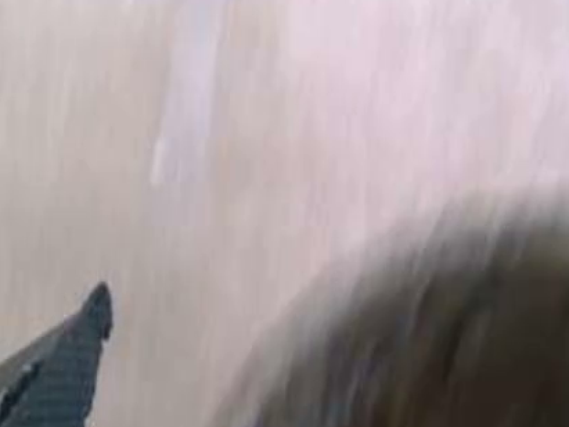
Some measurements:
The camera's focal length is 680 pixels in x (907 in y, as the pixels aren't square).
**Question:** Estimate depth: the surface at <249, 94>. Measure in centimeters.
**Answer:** 62.5 cm.

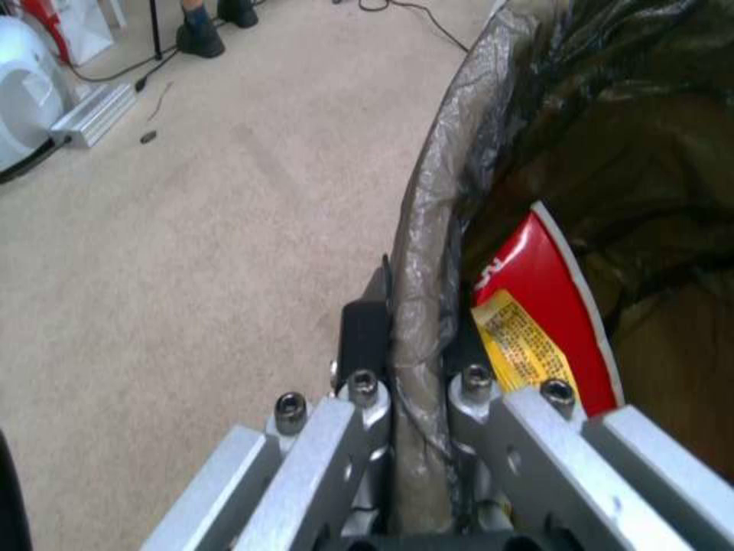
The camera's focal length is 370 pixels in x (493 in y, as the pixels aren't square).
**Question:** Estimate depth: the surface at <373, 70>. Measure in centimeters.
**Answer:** 119.7 cm.

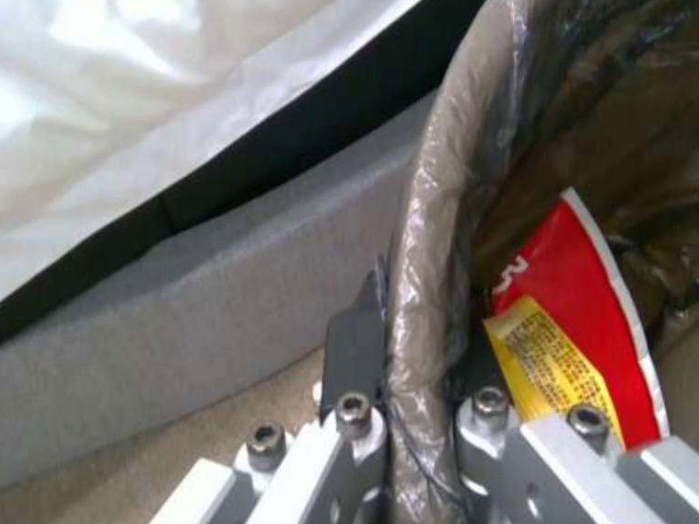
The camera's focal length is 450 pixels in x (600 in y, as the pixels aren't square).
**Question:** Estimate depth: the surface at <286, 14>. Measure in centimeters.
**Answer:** 32.6 cm.

